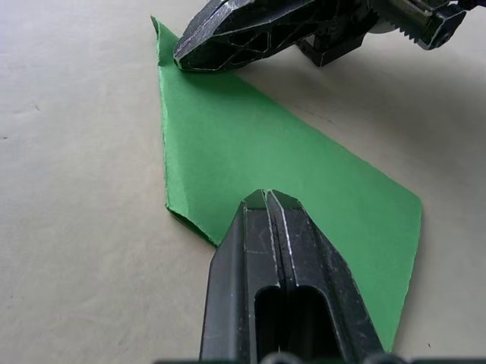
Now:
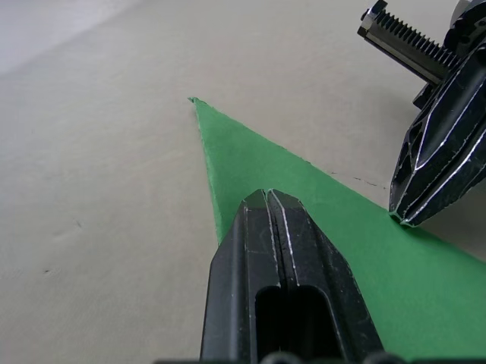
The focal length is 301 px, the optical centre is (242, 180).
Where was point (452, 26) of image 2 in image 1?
out of view
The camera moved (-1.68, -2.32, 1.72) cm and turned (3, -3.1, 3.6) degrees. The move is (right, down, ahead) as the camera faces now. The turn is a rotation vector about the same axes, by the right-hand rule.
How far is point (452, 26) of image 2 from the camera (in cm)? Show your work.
Match in image 1: out of view, so can't triangulate
Depth by eye ≈ 13.0 cm
